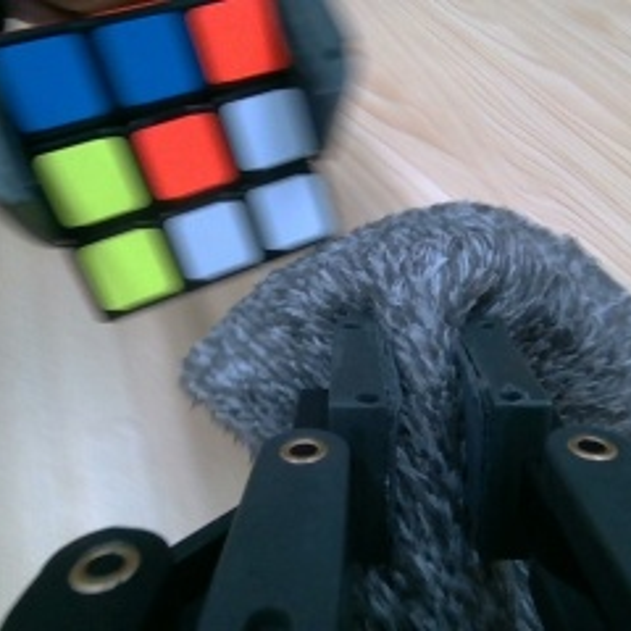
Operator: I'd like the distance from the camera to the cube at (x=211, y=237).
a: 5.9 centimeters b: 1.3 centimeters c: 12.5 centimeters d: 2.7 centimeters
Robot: c
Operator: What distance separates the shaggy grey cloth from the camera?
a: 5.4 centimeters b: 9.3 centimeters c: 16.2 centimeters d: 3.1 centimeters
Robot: b
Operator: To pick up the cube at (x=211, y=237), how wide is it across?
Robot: 1.7 centimeters
